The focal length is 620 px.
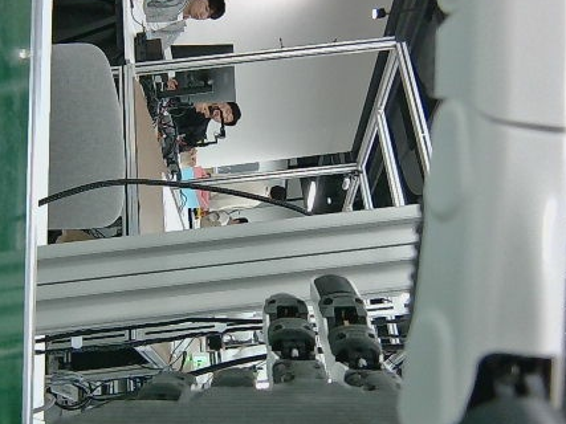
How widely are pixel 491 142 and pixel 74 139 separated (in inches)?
57.36

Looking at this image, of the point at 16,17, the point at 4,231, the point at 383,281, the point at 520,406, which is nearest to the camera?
the point at 520,406

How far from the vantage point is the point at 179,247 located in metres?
0.446

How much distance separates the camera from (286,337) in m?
0.221

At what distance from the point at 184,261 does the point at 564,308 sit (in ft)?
1.282

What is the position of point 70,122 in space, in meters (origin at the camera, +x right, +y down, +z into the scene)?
(-0.497, -0.210, 1.412)

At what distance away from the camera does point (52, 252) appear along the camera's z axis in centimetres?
44.3

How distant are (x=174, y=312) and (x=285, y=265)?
8.8 centimetres

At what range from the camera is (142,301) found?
1.442 ft

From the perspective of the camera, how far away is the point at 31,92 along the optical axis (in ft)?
1.071

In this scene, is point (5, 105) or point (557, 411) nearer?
point (557, 411)

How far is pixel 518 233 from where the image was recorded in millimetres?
67

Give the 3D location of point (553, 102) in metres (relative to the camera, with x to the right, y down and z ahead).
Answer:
(0.029, -0.012, 0.069)

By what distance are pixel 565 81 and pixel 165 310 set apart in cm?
39.8

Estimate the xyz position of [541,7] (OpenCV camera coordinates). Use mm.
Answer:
(28, -22, 69)

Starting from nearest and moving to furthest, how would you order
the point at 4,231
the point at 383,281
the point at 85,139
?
the point at 4,231, the point at 383,281, the point at 85,139

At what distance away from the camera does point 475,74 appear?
71 mm

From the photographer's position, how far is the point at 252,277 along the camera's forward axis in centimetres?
44.7

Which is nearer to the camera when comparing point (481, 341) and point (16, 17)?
point (481, 341)

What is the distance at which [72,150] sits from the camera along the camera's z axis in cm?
142.4

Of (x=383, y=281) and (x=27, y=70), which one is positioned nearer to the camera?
(x=27, y=70)

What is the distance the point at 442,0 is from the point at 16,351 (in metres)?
0.261
